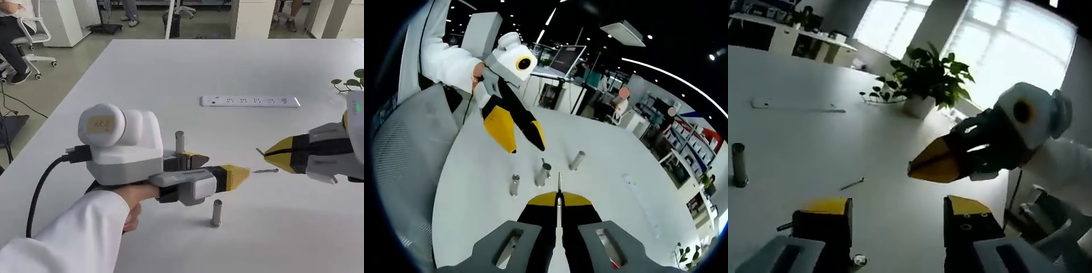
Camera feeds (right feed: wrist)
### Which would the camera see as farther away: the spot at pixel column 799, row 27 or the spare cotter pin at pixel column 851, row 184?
The spot at pixel column 799, row 27

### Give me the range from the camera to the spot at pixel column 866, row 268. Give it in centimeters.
18.7 cm

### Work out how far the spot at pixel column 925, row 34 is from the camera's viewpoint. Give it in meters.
2.644 m

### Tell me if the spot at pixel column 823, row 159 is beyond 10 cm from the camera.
Yep

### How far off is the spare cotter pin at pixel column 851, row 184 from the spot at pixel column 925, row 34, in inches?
115.4 in

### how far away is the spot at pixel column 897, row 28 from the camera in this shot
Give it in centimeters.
310.4 cm

